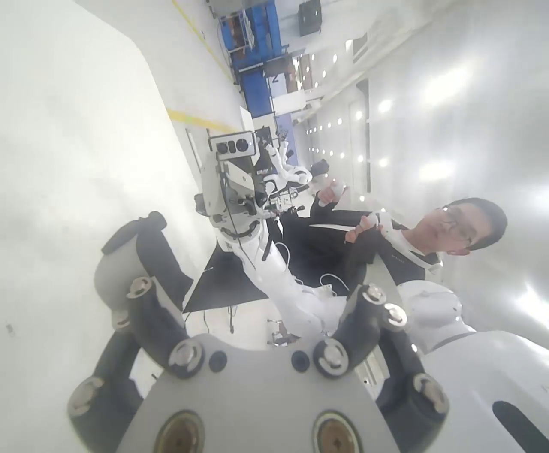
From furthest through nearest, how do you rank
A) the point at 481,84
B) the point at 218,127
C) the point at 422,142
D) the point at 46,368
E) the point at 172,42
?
the point at 422,142 > the point at 481,84 > the point at 218,127 > the point at 172,42 > the point at 46,368

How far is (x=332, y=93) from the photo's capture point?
756.7cm

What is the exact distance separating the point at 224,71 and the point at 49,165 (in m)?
5.322

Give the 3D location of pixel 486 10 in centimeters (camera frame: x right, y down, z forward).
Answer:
(558.0, -540.0, 479.1)

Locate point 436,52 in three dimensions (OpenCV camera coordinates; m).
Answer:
(5.311, -5.289, 5.871)

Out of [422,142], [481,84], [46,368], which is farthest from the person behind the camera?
[422,142]

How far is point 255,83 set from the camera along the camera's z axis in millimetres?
5550

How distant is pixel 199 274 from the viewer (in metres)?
0.565

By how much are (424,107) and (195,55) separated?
7492mm

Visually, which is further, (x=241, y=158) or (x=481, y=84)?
(x=481, y=84)

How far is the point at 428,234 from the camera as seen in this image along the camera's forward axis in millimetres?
649

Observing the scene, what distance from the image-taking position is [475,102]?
17.751 feet

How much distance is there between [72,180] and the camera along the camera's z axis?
27.2 centimetres

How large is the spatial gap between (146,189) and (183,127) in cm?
196.5

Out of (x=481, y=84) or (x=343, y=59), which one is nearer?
(x=481, y=84)

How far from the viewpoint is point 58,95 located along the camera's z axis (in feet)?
0.899

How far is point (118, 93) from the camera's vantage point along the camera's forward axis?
386mm

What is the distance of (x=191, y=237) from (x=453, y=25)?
9.362 metres

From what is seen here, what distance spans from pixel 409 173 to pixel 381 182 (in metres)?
1.051

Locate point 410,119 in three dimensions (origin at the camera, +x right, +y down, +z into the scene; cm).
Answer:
(521.3, -375.1, 681.6)

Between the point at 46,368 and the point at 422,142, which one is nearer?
the point at 46,368

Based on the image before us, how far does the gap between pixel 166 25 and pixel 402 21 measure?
24.745 ft

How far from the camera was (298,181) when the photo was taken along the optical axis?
247.0 centimetres
